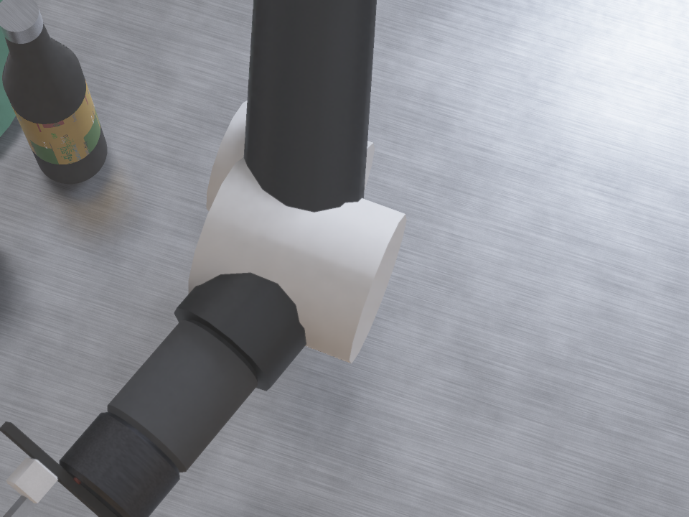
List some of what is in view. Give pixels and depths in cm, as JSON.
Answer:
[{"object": "bottle", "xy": [50, 97], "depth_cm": 111.0}]

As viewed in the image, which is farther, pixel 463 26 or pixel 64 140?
pixel 463 26

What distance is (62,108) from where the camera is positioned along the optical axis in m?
1.126

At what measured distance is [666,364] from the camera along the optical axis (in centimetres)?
119.5

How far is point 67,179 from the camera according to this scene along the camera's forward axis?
1.239m

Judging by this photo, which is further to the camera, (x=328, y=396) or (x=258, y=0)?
(x=328, y=396)

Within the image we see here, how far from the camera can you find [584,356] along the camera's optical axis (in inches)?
47.13

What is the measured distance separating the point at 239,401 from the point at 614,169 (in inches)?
21.21

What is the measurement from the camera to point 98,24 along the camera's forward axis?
4.269 ft

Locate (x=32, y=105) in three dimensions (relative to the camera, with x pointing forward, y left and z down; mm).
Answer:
(1115, 234, -114)

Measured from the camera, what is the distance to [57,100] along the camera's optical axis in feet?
3.660

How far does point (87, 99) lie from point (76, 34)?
158 mm

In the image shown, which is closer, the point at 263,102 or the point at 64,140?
the point at 263,102

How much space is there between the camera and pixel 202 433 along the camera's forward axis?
81.0 cm

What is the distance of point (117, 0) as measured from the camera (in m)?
1.310

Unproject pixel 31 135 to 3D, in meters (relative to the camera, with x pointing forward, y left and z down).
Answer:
(1.169, 0.246, -0.097)

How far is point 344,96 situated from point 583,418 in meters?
0.452

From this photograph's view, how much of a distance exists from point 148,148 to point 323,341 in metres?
0.472
